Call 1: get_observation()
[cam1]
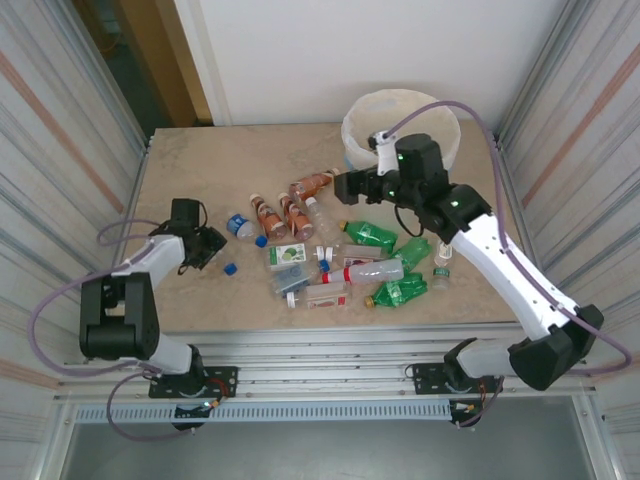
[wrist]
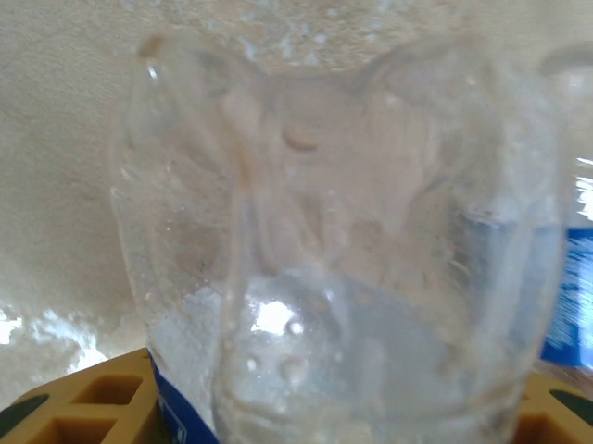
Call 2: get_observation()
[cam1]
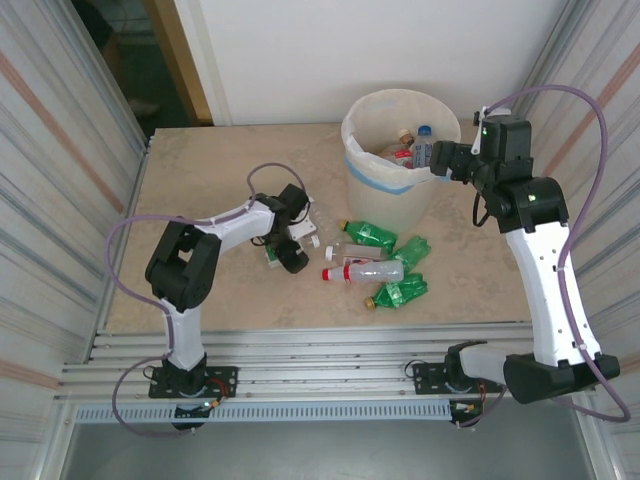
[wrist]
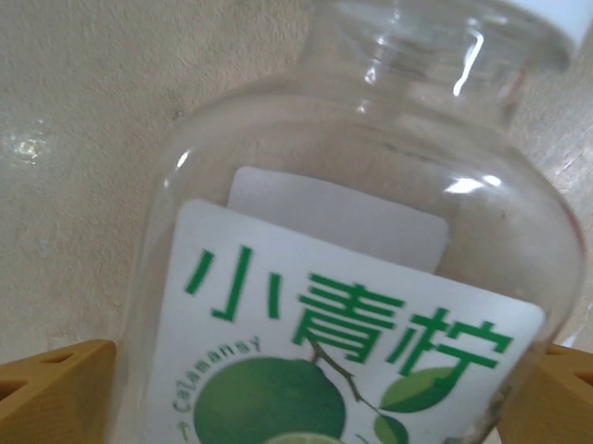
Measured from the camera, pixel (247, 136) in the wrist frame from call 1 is 4.3 inches away.
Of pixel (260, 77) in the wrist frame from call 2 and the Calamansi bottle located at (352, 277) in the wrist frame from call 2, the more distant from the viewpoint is pixel (260, 77) in the wrist frame from call 2.
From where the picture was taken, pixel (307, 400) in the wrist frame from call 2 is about 2.5 inches away.
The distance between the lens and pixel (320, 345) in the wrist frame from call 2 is 2.4 inches.
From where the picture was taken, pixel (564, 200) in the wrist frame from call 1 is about 6.0 inches away.
